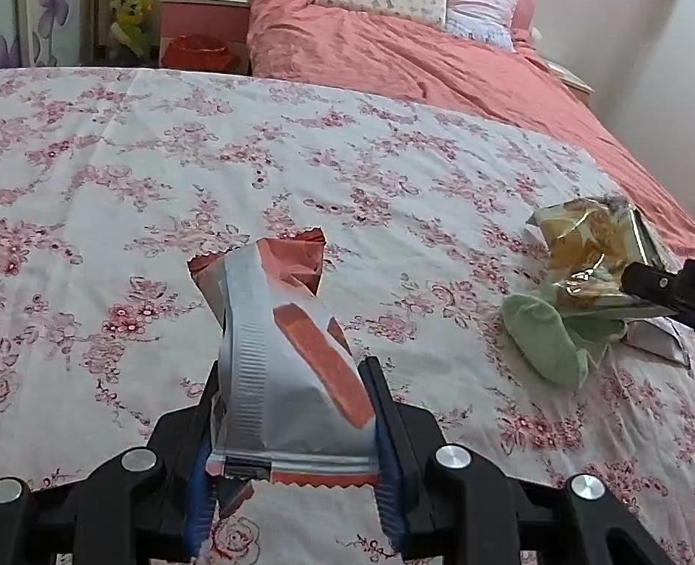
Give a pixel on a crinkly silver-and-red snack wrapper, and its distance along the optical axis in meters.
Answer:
(282, 363), 0.090 meters

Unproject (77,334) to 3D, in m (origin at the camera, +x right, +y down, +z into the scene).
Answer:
(-0.123, 0.025, 0.181)

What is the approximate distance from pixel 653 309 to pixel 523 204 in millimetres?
170

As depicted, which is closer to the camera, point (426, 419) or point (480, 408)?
point (426, 419)

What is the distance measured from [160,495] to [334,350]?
0.05 m

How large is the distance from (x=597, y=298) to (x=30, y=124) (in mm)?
421

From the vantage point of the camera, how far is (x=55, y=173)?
0.817 ft

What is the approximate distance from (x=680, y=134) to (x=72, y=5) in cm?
361.7

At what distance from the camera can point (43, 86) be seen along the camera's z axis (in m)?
0.33

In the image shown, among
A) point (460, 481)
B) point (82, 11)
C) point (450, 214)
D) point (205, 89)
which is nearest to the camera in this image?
point (460, 481)

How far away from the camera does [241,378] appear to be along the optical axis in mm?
86

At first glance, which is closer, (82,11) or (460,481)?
(460,481)

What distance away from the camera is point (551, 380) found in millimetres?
242

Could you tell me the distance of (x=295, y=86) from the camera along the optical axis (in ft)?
1.40

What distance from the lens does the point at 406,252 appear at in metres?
0.28

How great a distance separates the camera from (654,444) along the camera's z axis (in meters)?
0.23

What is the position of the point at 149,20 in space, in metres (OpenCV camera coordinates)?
(-0.928, -1.267, 1.782)

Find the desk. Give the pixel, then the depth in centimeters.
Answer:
(5, 223), 20.9 centimeters

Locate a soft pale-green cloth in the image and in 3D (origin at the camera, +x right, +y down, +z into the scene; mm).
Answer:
[552, 334], at (112, 29, 231)

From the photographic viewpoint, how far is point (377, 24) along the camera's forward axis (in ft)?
5.76
